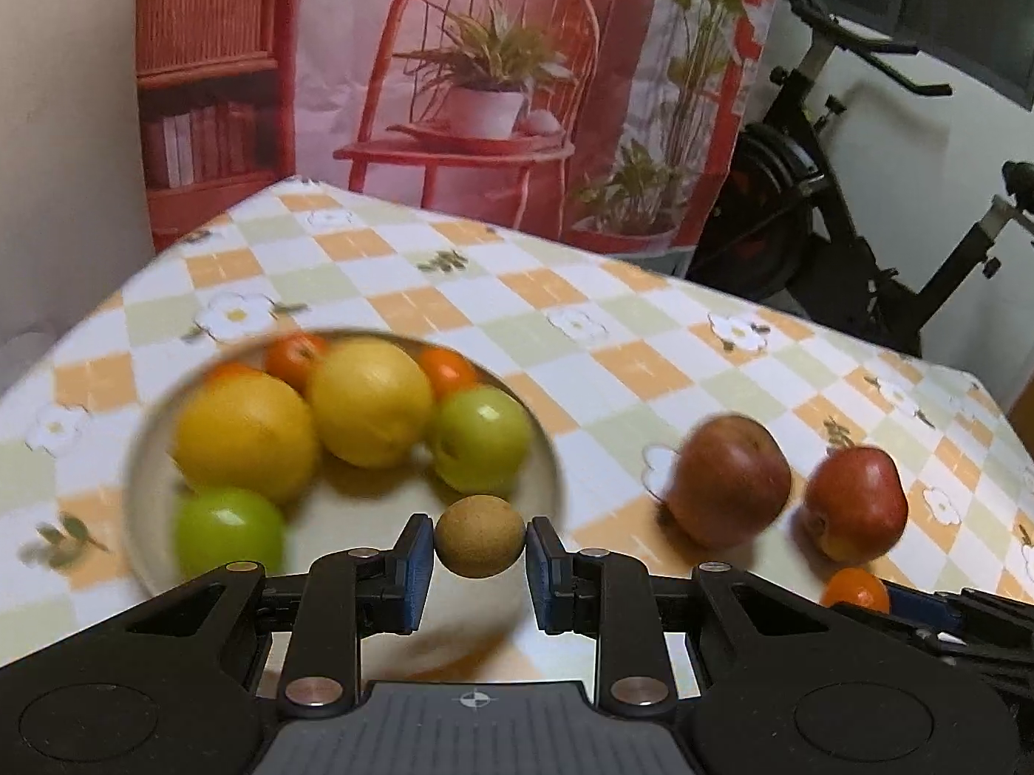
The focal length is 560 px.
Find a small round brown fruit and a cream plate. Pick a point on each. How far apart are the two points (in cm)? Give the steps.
Small round brown fruit: pixel (480, 535), depth: about 14.3 cm
Cream plate: pixel (146, 459), depth: about 21.6 cm
Gap in the image plane: about 14.9 cm
Depth gap = 21.6 - 14.3 = 7.3 cm
Total distance = sqrt(gap in the image plane^2 + depth gap^2) = sqrt(14.9^2 + 7.3^2) = 16.6 cm
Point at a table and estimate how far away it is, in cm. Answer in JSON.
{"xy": [561, 343], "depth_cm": 37.5}
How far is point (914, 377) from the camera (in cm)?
45.0
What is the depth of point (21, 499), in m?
0.205
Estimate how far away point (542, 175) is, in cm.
96.1
